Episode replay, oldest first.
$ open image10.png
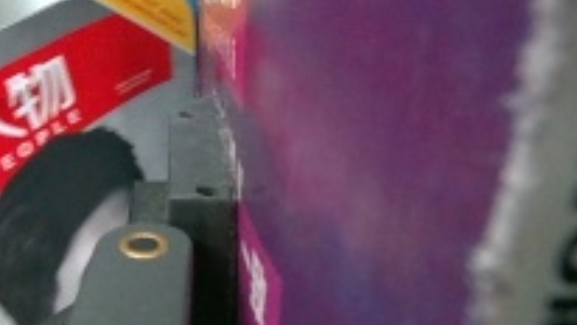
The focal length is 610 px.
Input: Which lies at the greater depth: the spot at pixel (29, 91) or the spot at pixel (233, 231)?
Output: The spot at pixel (29, 91) lies farther out.
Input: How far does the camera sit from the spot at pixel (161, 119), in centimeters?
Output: I'd estimate 32.1 centimeters.
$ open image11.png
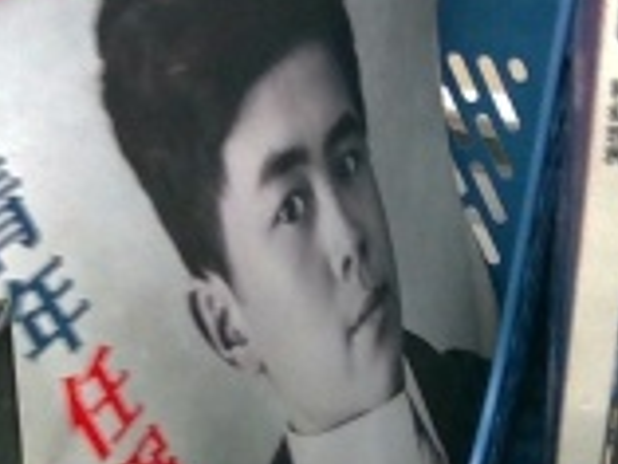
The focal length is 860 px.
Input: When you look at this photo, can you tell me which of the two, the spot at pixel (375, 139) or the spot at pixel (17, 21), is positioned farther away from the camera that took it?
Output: The spot at pixel (375, 139) sits farther back.
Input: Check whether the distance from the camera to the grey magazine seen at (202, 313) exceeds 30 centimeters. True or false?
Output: False
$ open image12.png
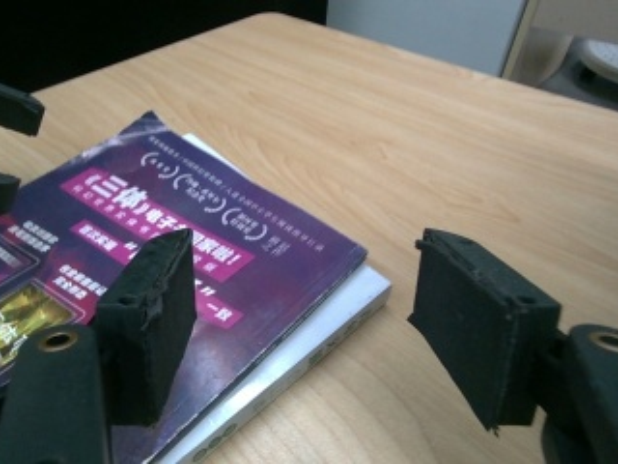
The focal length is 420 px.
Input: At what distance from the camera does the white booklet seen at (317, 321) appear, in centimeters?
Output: Looks like 19.3 centimeters.
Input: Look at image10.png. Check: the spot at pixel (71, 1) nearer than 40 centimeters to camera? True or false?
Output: True
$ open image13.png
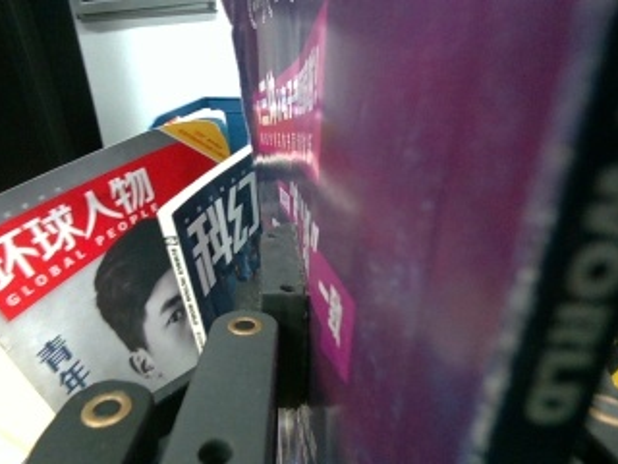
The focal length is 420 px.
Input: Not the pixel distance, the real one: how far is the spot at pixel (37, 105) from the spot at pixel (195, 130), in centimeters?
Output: ~149.7 centimeters
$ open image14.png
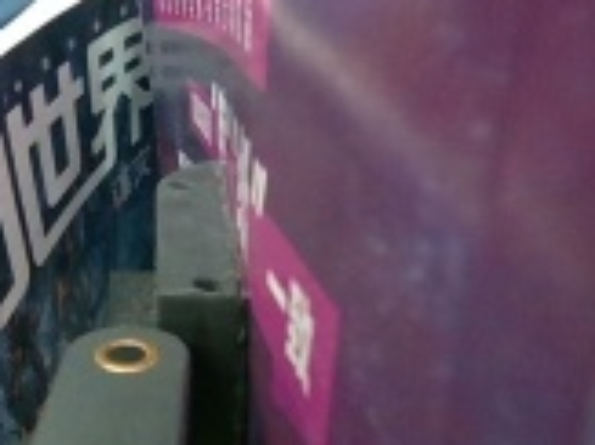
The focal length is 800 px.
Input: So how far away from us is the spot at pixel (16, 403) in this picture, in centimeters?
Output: It's 17.2 centimeters away.
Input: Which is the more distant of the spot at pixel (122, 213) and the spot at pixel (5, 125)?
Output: the spot at pixel (122, 213)
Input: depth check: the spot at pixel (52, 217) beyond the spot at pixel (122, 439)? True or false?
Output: True
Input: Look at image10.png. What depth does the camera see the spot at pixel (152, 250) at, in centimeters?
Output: It's about 8.3 centimeters away.
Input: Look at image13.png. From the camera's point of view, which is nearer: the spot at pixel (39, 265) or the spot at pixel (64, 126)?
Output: the spot at pixel (39, 265)
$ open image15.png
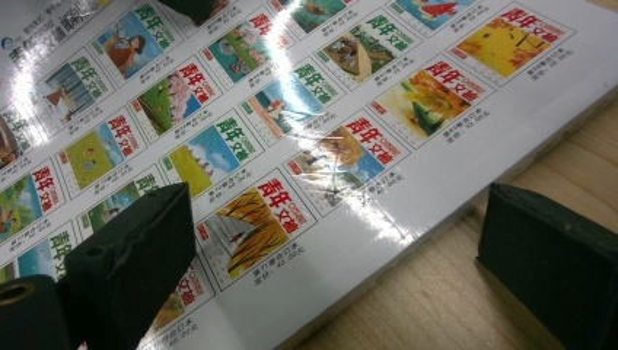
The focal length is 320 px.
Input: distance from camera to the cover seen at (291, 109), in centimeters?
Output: Somewhere near 11.6 centimeters.
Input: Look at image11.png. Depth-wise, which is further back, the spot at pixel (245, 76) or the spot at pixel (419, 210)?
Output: The spot at pixel (419, 210) is further.
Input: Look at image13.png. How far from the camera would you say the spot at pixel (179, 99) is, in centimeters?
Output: The depth is 162.3 centimeters.
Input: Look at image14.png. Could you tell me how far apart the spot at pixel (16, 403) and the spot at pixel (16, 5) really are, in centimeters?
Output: I get 9.4 centimeters.
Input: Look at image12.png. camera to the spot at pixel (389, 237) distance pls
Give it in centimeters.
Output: Estimated at 25.9 centimeters.
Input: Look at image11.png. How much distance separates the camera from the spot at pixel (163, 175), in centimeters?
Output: I'd estimate 18.2 centimeters.
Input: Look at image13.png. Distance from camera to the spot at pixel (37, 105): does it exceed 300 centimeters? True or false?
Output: False
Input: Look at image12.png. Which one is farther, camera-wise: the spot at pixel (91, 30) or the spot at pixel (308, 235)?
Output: The spot at pixel (91, 30), it's more distant.
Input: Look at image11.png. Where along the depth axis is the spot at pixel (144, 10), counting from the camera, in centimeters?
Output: It's roughly 18.5 centimeters from the lens.
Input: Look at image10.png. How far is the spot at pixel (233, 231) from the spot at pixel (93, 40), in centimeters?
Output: About 20.0 centimeters apart.
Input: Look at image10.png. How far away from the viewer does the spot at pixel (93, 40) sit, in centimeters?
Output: Depth: 26.7 centimeters.
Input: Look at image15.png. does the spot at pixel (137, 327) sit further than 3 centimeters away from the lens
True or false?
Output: True
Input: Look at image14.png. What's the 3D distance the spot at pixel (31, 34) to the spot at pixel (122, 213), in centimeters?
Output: Best guess: 8.1 centimeters.
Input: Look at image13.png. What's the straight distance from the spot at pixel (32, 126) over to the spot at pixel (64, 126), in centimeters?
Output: roughly 12.6 centimeters
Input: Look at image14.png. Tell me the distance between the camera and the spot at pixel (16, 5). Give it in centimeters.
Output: About 18.2 centimeters from the camera.
